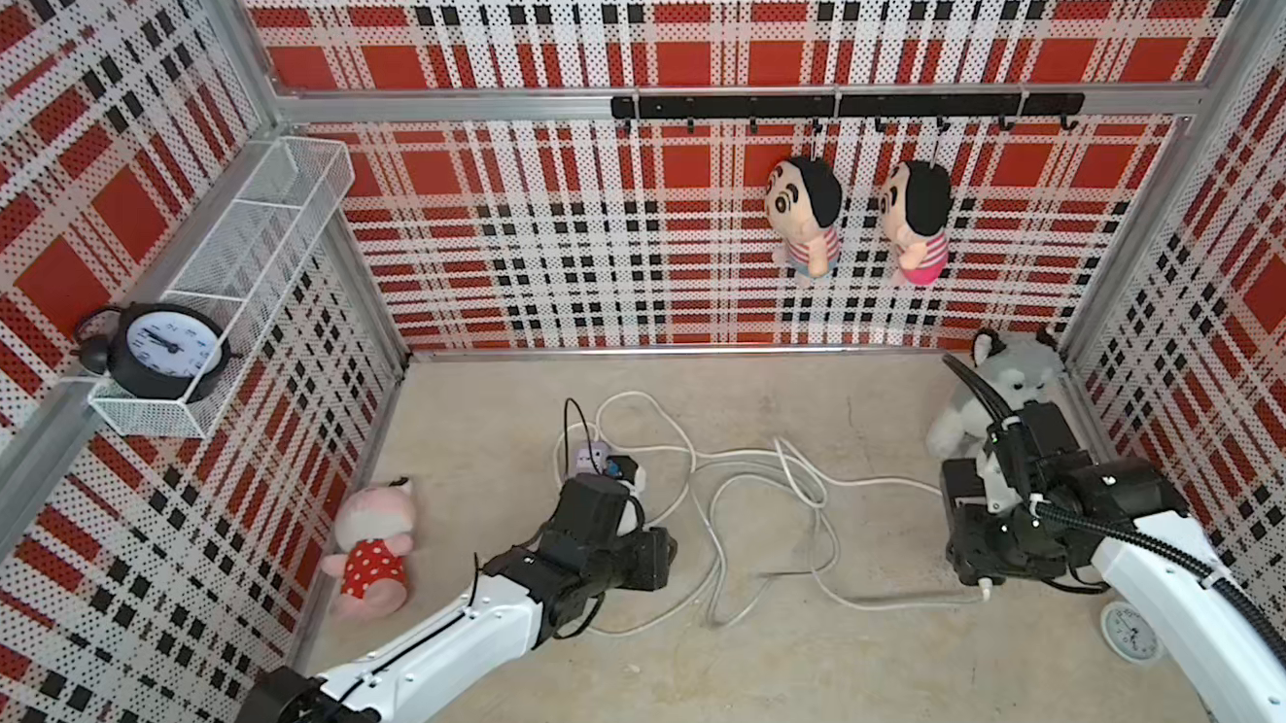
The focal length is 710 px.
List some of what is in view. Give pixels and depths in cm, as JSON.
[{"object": "white wire shelf basket", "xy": [289, 206], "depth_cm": 80.4}, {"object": "pink skirt hanging doll", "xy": [916, 205], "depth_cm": 94.2}, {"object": "blue shorts hanging doll", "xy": [803, 198], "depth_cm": 92.6}]
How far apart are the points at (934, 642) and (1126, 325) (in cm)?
62.1
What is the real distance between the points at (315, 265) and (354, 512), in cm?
37.6
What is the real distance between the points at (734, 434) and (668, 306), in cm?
26.2
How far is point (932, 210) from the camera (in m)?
0.95
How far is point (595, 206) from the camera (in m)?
1.06
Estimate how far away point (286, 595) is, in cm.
95.5
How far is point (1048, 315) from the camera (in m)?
1.23
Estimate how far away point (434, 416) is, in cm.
119.9
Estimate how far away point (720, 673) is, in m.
0.89
